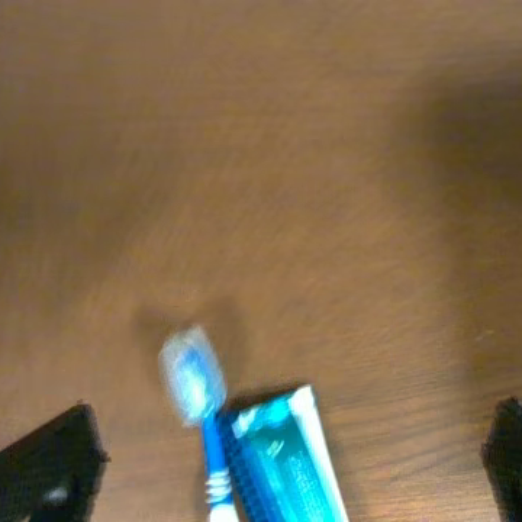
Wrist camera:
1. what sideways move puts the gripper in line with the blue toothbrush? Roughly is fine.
left 4 centimetres
